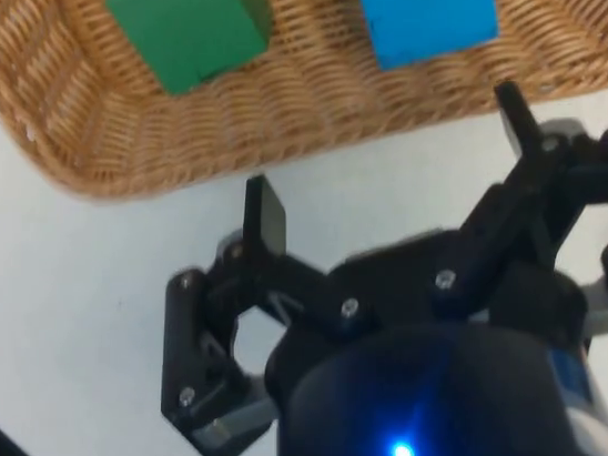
Please determine how far apart the point at (58, 392) and the blue block located at (423, 2) are.

45.5 cm

Give a pixel on the wicker basket, and its distance along the optical axis in centimetres.

(99, 124), 34.3 cm

how far away is the green block from the camera in this shot

27.9 cm

